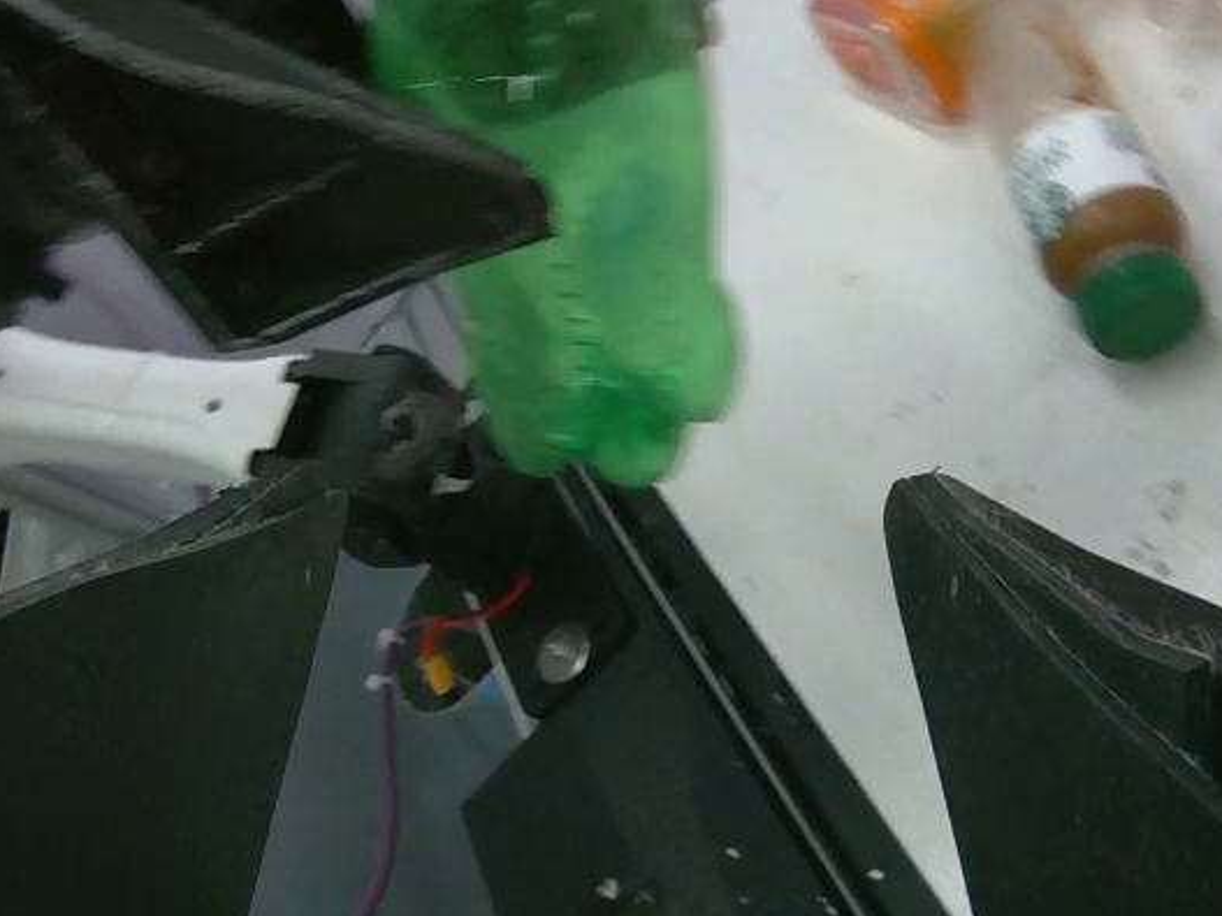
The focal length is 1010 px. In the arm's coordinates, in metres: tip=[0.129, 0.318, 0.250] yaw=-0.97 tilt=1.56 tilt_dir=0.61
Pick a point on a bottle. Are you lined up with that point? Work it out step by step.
Bottle: pixel (1097, 207)
Where the gripper would land, going straight down: (1134, 836)
Error right in the picture ~ 0.061 m (measured in the arm's xy plane; from this camera angle, the point appears left of the landing spot)
Error up in the picture ~ 0.188 m
Picture right, in the arm's axes = (cos(yaw), sin(yaw)) = (cos(-0.97), sin(-0.97)) = (0.565, -0.825)
Picture up, in the arm's axes = (-sin(yaw), cos(yaw)) = (0.825, 0.565)
Move = error right * picture right + error up * picture up = 0.061 * (0.565, -0.825) + 0.188 * (0.825, 0.565) = (0.190, 0.056) m
New position = tip + move = (0.129, 0.318) + (0.190, 0.056) = (0.319, 0.374) m
Distance to move = sqrt(0.190**2 + 0.056**2) = 0.198 m
Lined up (within 0.02 m)? 0.198 >= 0.02, so no
